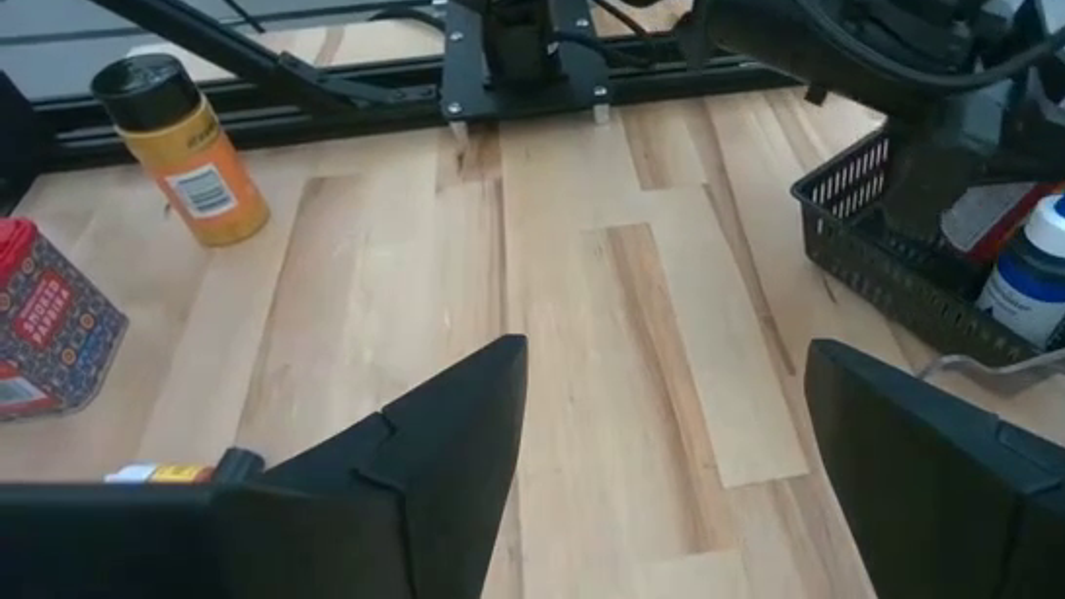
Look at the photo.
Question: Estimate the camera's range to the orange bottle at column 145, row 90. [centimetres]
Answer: 33.1 centimetres

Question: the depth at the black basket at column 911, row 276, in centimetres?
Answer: 30.8 centimetres

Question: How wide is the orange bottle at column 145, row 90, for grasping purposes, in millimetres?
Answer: 46 millimetres

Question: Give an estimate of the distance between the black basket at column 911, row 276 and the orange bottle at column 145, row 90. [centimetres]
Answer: 40.5 centimetres

